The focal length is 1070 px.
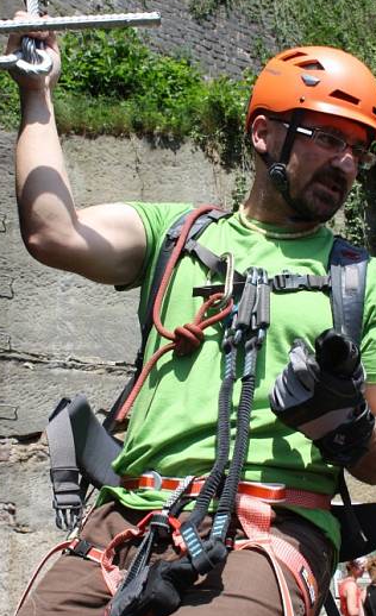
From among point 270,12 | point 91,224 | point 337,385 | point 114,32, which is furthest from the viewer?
point 270,12

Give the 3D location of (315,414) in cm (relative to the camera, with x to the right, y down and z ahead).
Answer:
(28, 24, 235)

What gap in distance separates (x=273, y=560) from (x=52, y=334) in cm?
570

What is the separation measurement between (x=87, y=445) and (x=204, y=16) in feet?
48.2

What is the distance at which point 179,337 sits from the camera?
2.72 m

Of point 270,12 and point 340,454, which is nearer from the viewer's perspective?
point 340,454

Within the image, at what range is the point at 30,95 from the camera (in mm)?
2815

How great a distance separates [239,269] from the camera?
2861mm

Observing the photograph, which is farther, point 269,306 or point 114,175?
point 114,175

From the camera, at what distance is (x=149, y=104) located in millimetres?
9713

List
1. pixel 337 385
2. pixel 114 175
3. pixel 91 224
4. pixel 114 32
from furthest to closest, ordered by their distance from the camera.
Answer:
pixel 114 32
pixel 114 175
pixel 91 224
pixel 337 385

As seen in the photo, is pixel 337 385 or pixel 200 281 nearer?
pixel 337 385

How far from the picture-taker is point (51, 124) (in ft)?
9.21

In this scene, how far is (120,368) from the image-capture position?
8106 mm

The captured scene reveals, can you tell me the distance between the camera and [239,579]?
232 centimetres

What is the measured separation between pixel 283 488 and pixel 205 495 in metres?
0.22

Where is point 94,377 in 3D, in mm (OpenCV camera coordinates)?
(-699, 521, 7972)

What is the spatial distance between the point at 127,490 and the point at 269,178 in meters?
1.00

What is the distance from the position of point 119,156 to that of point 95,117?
15.9 inches

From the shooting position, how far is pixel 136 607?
90.4 inches

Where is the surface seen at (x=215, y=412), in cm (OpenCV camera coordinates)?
(7, 25, 260)

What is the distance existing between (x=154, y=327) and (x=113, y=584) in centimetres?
73

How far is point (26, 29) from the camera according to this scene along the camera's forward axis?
2.73m
